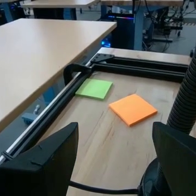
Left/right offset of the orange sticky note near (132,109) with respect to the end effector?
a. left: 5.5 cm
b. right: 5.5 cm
b
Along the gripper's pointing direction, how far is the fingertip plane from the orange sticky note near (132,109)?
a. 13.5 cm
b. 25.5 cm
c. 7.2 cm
b
